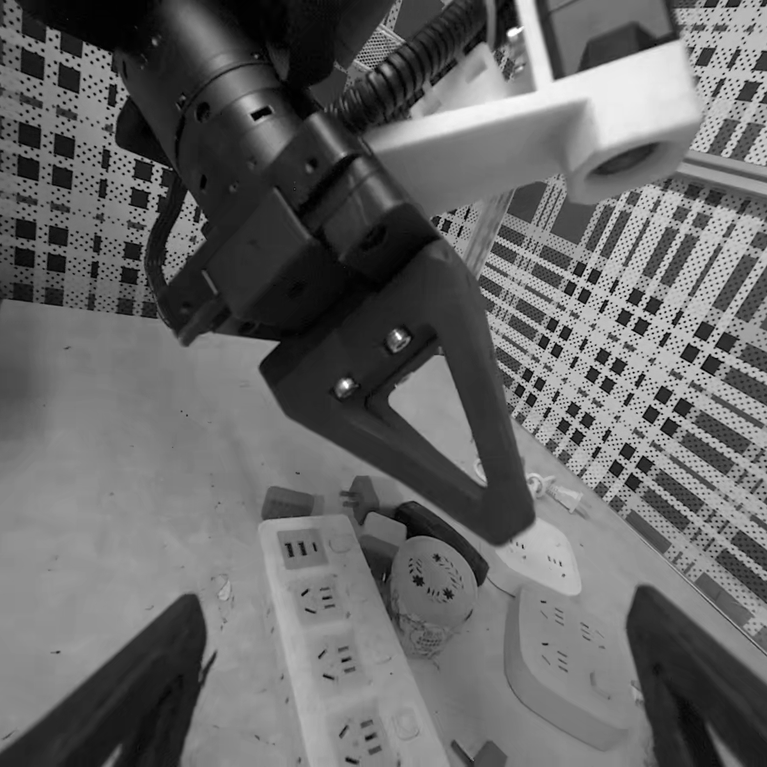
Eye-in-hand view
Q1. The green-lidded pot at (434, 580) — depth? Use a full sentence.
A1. The green-lidded pot at (434, 580) is at a depth of 0.327 m.

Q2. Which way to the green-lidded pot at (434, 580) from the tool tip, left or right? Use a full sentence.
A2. Relative to my fingers, the green-lidded pot at (434, 580) is on my right.

